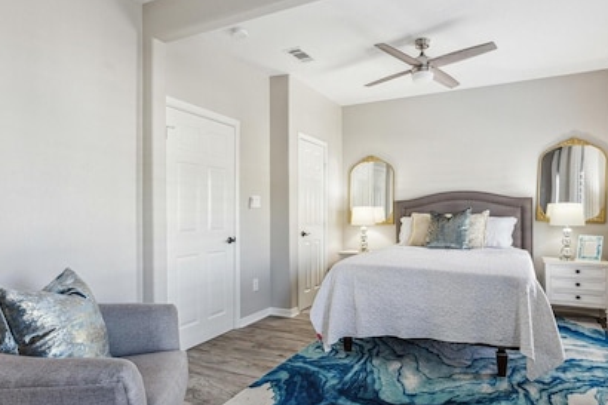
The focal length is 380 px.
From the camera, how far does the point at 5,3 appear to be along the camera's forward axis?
7.59 feet

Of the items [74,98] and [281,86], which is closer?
[74,98]

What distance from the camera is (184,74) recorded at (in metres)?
3.45

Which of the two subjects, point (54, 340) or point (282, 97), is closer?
point (54, 340)

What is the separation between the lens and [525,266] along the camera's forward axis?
9.81 feet

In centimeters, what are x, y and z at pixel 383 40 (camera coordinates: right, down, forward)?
(74, -148, 350)

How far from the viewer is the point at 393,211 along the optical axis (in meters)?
5.28

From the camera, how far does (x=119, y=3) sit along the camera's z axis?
2912 mm

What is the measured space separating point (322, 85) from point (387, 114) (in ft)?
3.75

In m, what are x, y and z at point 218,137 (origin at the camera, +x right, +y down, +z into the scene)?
(-0.81, -0.63, 3.82)

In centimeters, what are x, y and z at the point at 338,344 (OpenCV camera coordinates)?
(32, 125, 333)

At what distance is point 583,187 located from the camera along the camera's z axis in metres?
4.20

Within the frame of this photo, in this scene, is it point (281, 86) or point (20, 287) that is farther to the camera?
point (281, 86)

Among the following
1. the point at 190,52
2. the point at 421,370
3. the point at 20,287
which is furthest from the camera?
the point at 190,52

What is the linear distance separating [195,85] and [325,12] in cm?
133

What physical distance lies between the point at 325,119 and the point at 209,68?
195 cm

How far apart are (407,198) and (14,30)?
4343 millimetres

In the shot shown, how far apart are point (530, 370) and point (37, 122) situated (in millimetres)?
3475

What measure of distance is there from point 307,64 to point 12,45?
8.30 feet

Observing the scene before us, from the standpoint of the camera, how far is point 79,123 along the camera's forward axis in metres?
2.64

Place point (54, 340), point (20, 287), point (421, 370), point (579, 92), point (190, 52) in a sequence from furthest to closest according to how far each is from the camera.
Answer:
point (579, 92)
point (190, 52)
point (421, 370)
point (20, 287)
point (54, 340)

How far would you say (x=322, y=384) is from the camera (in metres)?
2.59

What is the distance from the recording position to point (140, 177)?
303 centimetres
